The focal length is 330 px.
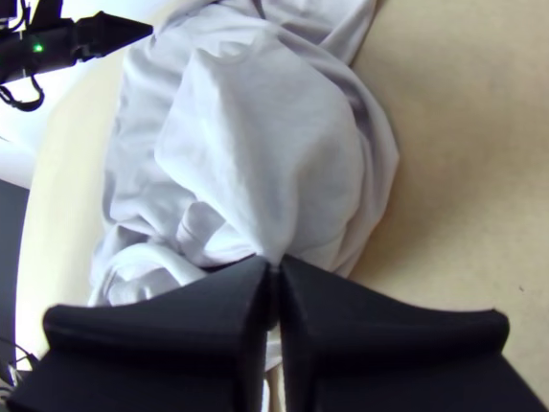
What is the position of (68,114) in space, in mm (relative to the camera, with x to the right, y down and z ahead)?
(-469, -198, 621)

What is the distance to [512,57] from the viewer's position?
161 mm

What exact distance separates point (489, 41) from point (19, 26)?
0.453m

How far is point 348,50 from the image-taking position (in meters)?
0.231

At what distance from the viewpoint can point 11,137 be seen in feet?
2.930

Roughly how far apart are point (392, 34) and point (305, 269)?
21.5 centimetres

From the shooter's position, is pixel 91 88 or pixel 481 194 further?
pixel 91 88

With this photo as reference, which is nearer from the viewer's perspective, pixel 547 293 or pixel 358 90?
pixel 547 293

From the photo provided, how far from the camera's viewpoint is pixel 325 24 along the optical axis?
0.245m

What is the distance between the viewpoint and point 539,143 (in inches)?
5.74

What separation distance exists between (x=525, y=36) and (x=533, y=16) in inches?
0.91

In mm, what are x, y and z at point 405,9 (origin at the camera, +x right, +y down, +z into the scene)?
(107, -156, 215)

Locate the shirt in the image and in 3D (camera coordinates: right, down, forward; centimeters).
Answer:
[267, 141], at (-0.3, -2.6, 13.1)

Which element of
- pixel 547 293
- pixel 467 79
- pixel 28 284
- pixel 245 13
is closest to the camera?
pixel 547 293

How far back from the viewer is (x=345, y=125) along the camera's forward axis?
0.137m

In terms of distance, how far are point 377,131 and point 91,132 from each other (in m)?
0.487

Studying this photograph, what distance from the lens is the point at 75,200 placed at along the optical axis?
0.464 m

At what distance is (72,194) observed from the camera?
477mm
